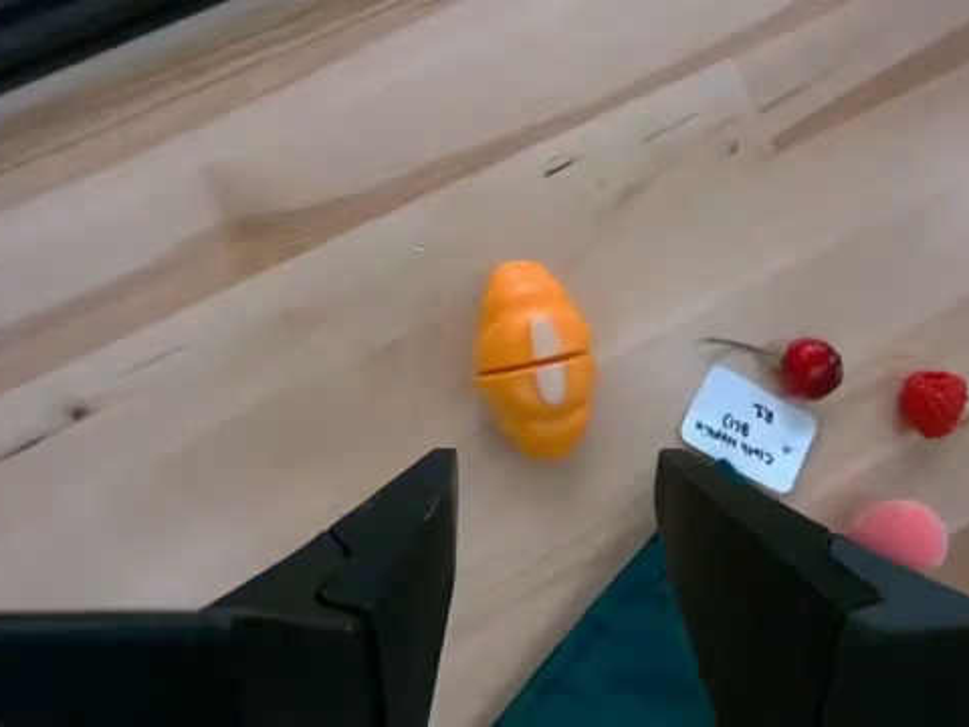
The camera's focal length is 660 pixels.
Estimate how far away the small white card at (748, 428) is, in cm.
27.4
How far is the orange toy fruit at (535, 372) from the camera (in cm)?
23.8
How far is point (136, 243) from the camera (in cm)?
23.5
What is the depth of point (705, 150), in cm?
26.4
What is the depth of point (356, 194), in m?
0.25
